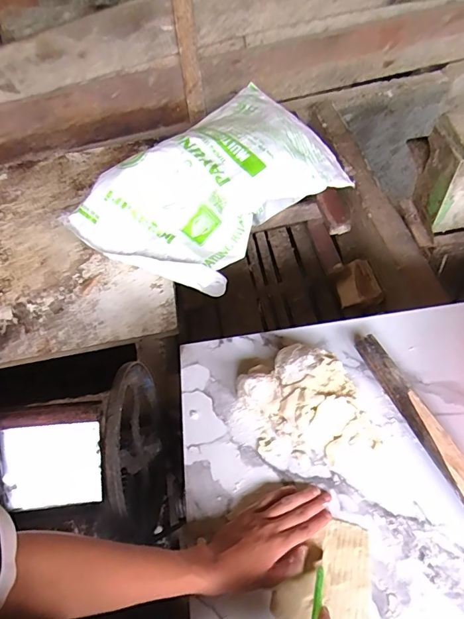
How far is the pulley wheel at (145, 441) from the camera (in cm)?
60.8
